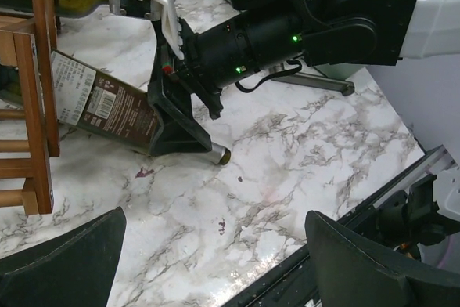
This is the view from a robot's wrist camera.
Prompt: From the middle of the image, which direction, left or right, should a sideways sweep go so that it reaches the border having never met the white label at (73, 78)?
Response: Right.

Prompt: In an image editor, if I drag the bottle at (75, 1) horizontally until it overlaps the gripper, which direction, left or right, do I drag?
Response: Right.

